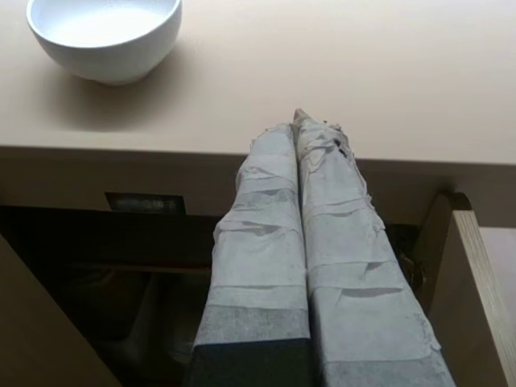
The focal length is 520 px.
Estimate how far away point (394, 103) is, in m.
0.402
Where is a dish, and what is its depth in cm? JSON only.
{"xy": [102, 9], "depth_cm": 43.9}
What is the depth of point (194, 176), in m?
0.401
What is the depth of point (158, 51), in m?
0.388
